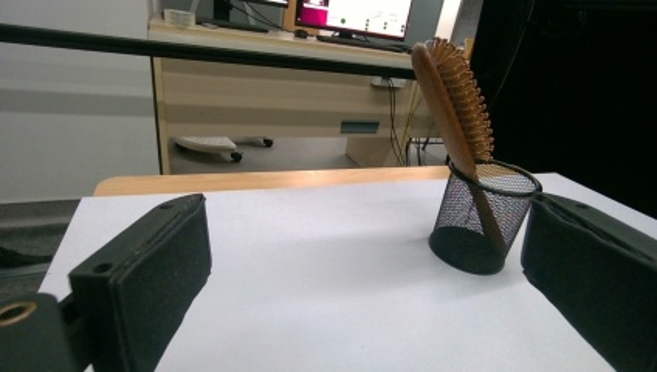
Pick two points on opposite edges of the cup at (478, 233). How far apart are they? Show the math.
True size: about 12.5 cm
Edges: (468, 272), (499, 162)
Size in pixels = sqrt((499 - 468)^2 + (272 - 162)^2) = 114 px
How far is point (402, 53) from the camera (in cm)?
161.2
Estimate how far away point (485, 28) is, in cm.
135.8
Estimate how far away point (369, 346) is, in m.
0.248
